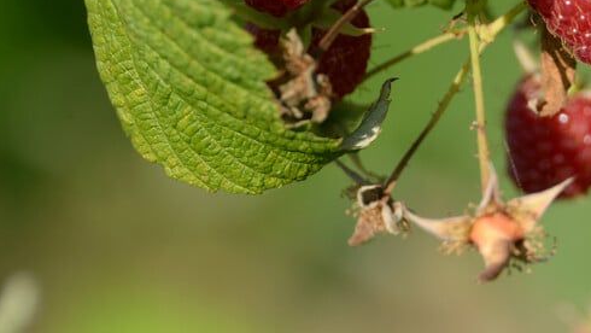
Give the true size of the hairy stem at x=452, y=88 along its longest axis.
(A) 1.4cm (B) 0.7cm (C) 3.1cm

C

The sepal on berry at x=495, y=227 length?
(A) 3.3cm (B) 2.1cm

B

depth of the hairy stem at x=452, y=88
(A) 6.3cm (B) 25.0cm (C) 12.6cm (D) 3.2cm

B

